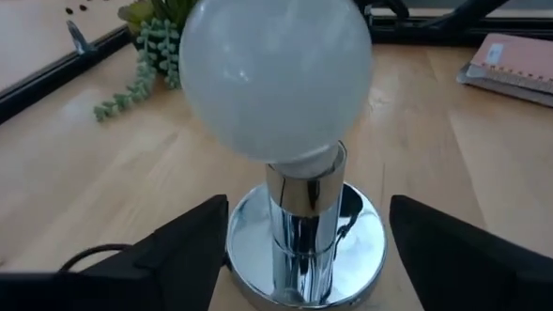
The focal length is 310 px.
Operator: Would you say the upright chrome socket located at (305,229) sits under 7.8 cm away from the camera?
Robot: No.
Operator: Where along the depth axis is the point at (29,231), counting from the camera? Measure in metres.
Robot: Around 0.223 m.
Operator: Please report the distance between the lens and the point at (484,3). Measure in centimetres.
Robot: Around 38.6 cm.
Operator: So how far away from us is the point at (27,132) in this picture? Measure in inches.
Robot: Around 12.7 in.
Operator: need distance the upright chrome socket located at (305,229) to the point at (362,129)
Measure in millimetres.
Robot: Around 168 mm.
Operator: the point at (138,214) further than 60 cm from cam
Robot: No.
